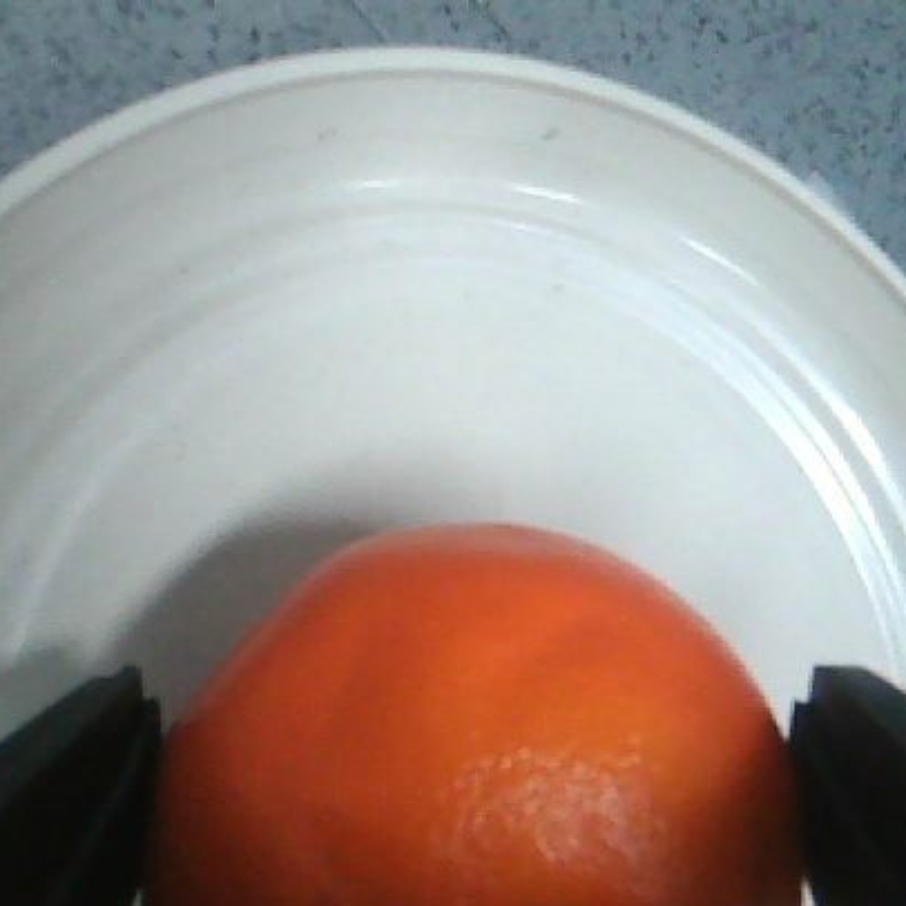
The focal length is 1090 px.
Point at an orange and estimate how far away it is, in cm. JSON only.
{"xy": [471, 820], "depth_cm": 8.9}
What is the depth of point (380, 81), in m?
0.150
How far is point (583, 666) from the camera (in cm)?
9.7
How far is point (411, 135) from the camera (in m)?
0.157
